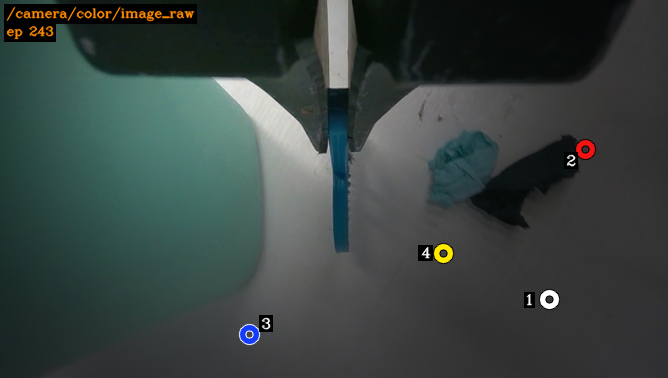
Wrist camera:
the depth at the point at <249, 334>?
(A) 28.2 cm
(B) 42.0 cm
(A)
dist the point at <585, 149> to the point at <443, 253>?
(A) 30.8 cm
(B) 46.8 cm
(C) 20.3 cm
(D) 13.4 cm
(D)
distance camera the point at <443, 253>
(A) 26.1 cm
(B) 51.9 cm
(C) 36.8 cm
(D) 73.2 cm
(A)
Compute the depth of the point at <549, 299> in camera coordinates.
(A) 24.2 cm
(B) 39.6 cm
(A)
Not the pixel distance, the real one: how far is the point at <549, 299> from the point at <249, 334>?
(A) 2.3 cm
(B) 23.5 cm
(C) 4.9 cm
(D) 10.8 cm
(B)
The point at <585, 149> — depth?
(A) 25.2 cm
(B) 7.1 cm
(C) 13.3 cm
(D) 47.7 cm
(A)
